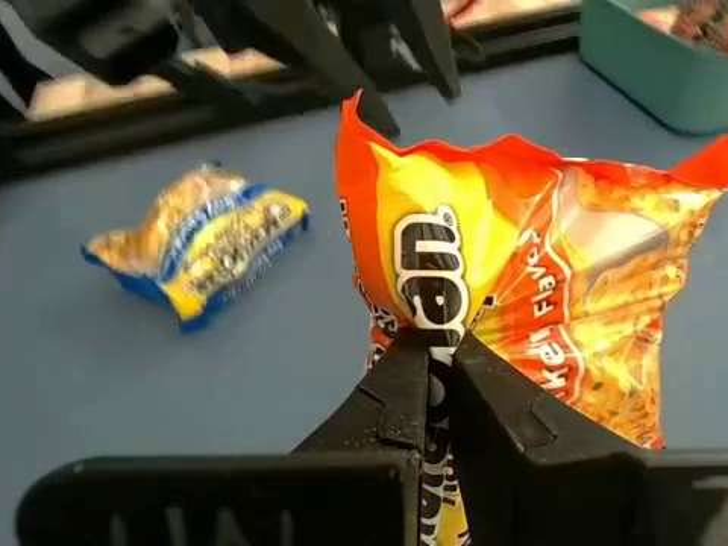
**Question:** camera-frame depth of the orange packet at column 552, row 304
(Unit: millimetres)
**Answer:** Roughly 111 mm

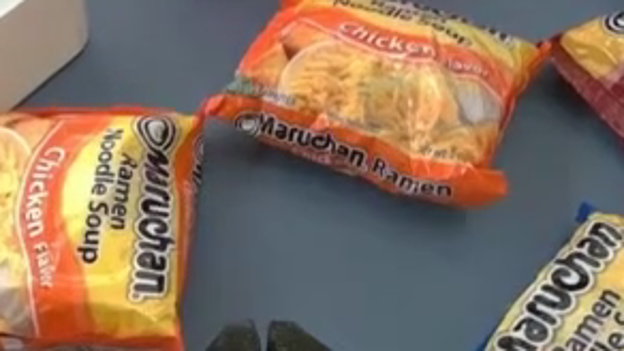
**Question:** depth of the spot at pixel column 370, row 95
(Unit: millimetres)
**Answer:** Roughly 312 mm

